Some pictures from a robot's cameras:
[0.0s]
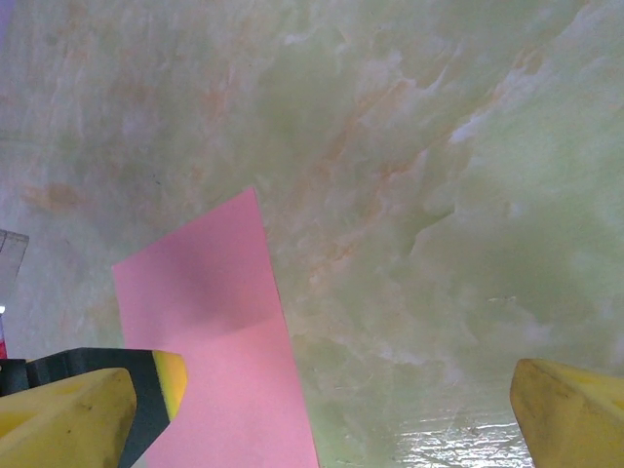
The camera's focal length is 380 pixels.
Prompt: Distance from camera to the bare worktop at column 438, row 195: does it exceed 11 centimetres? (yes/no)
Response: yes

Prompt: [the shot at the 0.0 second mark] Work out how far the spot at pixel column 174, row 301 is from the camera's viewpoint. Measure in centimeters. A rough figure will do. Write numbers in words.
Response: twenty-eight centimetres

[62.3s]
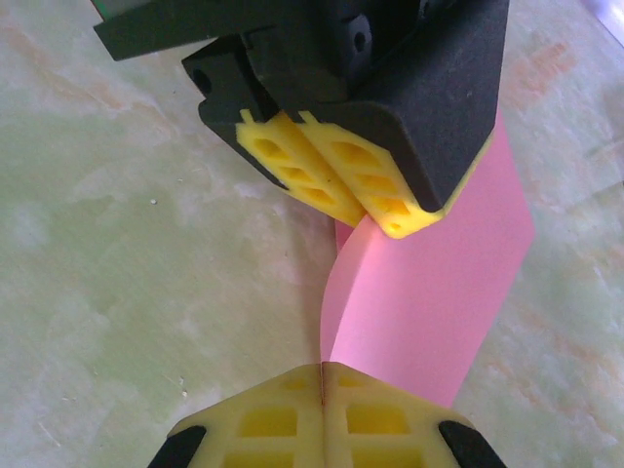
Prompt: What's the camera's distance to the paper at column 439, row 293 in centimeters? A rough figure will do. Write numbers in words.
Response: sixteen centimetres

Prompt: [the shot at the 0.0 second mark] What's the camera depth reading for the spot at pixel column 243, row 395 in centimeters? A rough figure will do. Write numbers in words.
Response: twenty-four centimetres

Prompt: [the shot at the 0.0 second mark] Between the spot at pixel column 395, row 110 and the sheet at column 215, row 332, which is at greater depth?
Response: the sheet at column 215, row 332

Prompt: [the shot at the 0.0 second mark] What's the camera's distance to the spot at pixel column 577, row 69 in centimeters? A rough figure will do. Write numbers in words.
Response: thirteen centimetres

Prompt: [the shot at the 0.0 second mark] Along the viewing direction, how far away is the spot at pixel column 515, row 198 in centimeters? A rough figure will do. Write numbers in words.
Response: fourteen centimetres

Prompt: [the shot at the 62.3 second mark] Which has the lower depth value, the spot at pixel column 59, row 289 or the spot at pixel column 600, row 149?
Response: the spot at pixel column 59, row 289

